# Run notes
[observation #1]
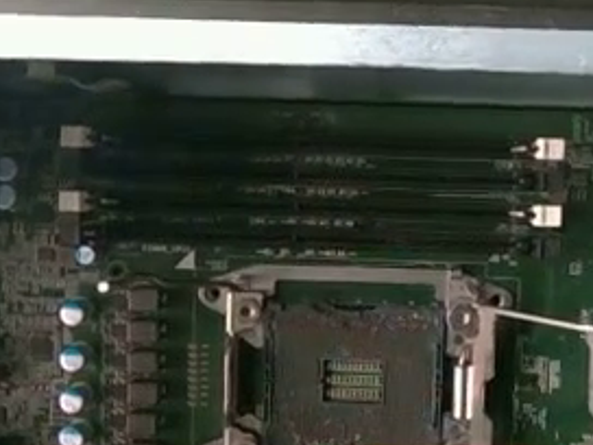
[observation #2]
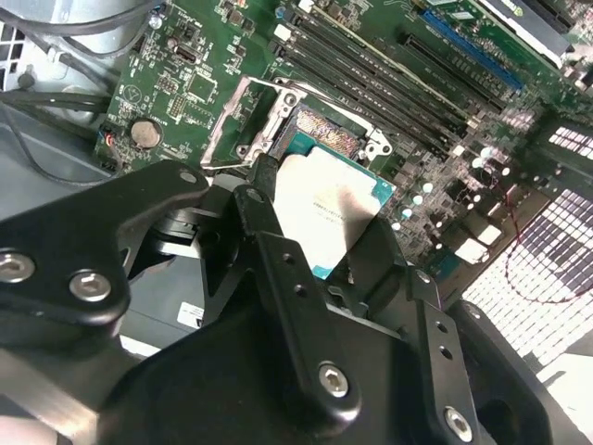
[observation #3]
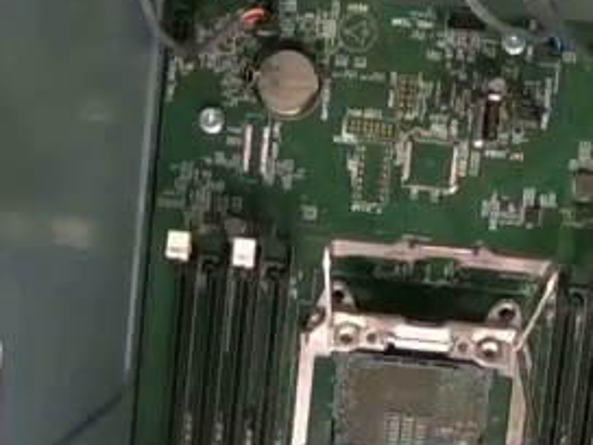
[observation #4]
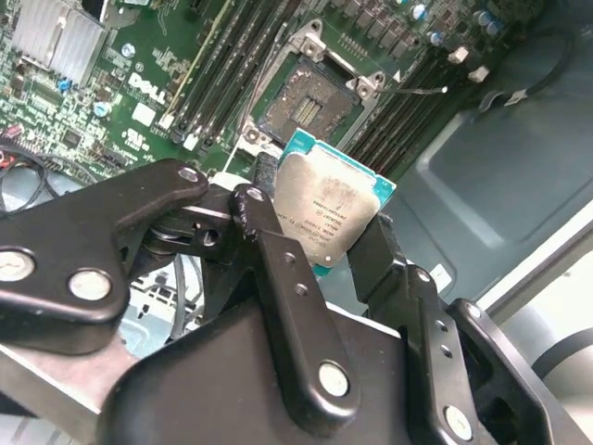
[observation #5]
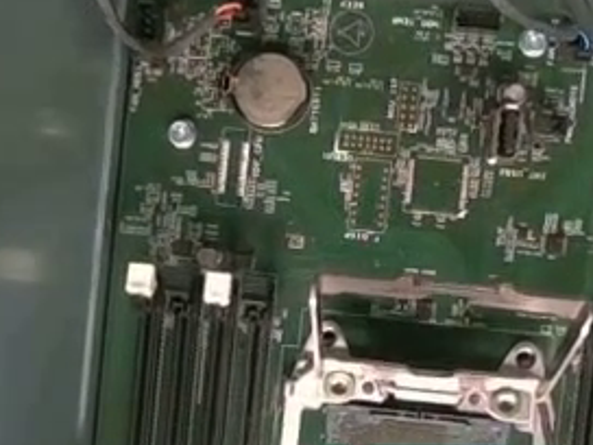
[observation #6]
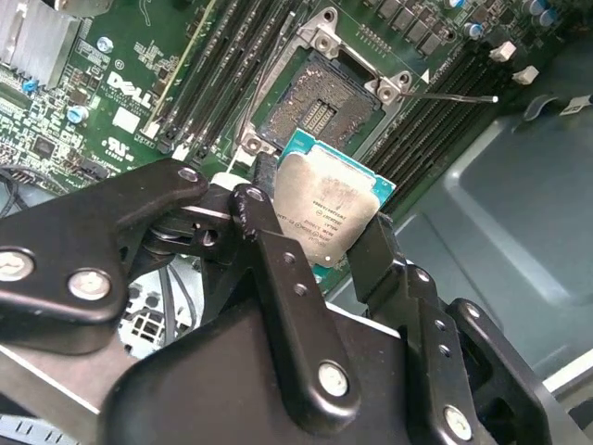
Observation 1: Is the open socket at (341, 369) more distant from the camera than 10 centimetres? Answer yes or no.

yes

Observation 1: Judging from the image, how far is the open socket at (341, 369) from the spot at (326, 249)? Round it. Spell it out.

four centimetres

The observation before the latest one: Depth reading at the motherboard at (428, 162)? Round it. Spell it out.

twenty-four centimetres

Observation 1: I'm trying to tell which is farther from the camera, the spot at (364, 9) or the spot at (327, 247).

the spot at (327, 247)

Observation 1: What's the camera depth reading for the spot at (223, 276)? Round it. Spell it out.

twenty-nine centimetres

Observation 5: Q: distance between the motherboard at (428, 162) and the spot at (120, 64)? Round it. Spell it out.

nine centimetres

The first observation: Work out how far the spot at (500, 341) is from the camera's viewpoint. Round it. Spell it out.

twenty-eight centimetres

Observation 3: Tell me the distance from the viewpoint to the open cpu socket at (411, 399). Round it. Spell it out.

twenty-eight centimetres

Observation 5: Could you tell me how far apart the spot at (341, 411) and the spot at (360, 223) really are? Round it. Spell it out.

five centimetres

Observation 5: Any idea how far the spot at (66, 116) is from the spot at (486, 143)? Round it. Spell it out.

eleven centimetres

